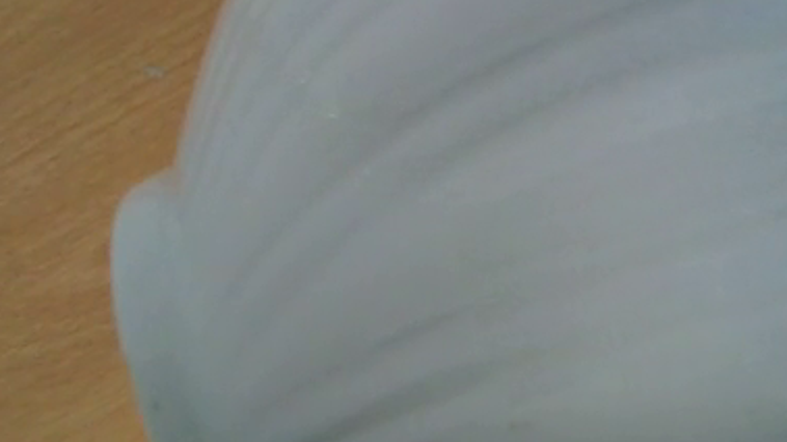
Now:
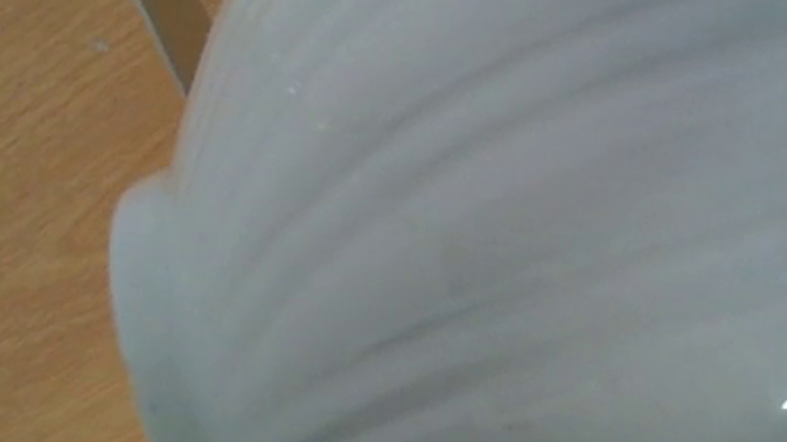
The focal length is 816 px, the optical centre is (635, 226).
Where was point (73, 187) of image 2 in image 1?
[114, 202]
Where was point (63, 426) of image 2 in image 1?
[83, 429]
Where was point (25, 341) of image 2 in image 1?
[51, 346]
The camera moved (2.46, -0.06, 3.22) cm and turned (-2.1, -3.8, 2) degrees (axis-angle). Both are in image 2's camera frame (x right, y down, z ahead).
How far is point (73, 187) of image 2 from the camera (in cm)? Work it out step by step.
In image 1: (114, 202)
Lens distortion: small
Without the rotation = (114, 202) rotated by (2.1, 3.8, -2) degrees = (186, 190)
Parallax in x = 186 − 73 = 113 px
Pixels from centre = 186 − 635 = -449 px
Depth = (focal length × move right − pixels from centre × move ahead) ÷ parallax = (816 × 2.46 − (-449) × 3.22) ÷ 113 = (2007.36 − (-1445.78)) ÷ 113 = 3453.14 ÷ 113 = 30.6 cm
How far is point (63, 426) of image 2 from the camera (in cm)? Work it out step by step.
In image 1: (83, 429)
Lens distortion: small
Without the rotation = (83, 429) rotated by (2.1, 3.8, -2) degrees = (169, 407)
Parallax in x = 169 − 63 = 106 px
Pixels from centre = 169 − 635 = -466 px
Depth = (focal length × move right − pixels from centre × move ahead) ÷ parallax = (816 × 2.46 − (-466) × 3.22) ÷ 106 = (2007.36 − (-1500.52)) ÷ 106 = 3507.88 ÷ 106 = 33.1 cm
